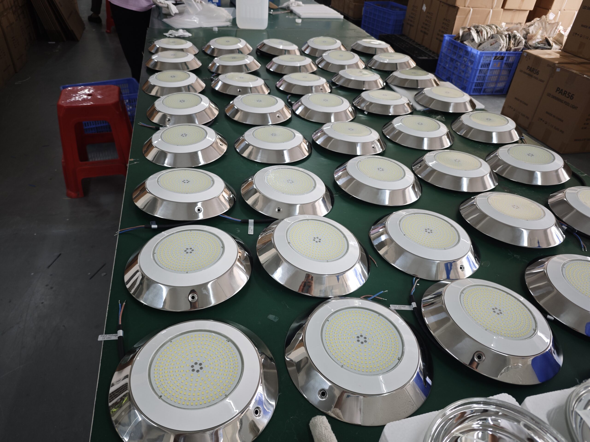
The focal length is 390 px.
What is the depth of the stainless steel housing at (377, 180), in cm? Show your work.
Endpoints: (334, 170), (421, 189)
Actual size ≈ 23.5 cm
Apparent size = √((421 - 334)² + (189 - 170)²) = 89 px
Depth = focal length × actual size / apparent size = 390 × 23.5 / 89 = 103.0 cm
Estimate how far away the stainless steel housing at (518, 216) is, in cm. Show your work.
Endpoints: (462, 202), (565, 237)
Actual size ≈ 25.7 cm
Apparent size = √((565 - 462)² + (237 - 202)²) = 109 px
Depth = focal length × actual size / apparent size = 390 × 25.7 / 109 = 92.0 cm
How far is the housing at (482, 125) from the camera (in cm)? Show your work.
Endpoints: (453, 122), (521, 136)
Actual size ≈ 24.8 cm
Apparent size = √((521 - 453)² + (136 - 122)²) = 69 px
Depth = focal length × actual size / apparent size = 390 × 24.8 / 69 = 140.2 cm
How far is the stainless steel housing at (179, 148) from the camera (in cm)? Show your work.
Endpoints: (142, 147), (227, 146)
Actual size ≈ 24.6 cm
Apparent size = √((227 - 142)² + (147 - 146)²) = 85 px
Depth = focal length × actual size / apparent size = 390 × 24.6 / 85 = 112.9 cm
